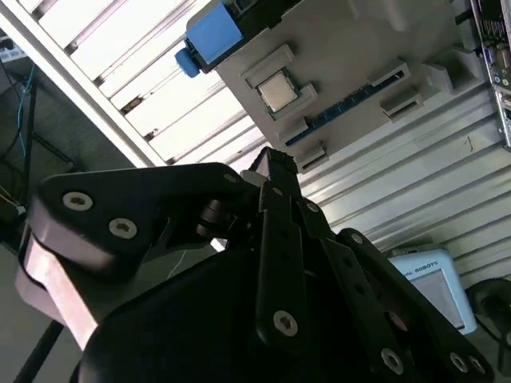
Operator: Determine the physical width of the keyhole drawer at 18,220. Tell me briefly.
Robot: I can't see the keyhole drawer here.
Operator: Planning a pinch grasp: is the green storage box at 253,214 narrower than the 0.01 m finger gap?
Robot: I don't see any green storage box in this image.
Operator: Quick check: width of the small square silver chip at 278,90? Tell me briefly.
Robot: In reality, the small square silver chip at 278,90 is 0.032 m wide.
